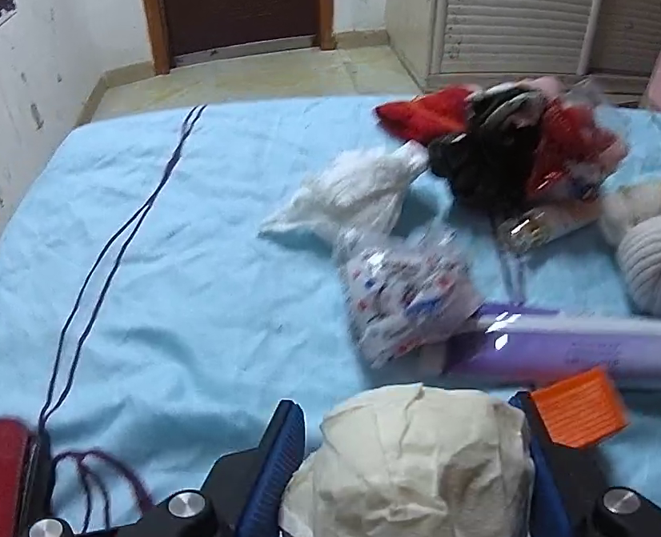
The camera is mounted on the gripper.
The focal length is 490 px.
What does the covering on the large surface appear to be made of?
It appears to be made of light blue fabric.
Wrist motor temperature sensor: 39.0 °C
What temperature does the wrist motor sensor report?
39.0 °C
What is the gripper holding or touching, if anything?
A crumpled, cream-coloured object
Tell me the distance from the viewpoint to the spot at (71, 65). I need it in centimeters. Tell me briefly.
It's about 179.4 cm away.
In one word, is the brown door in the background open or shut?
Shut
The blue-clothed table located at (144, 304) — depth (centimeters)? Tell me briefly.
I'd say 22.3 cm.
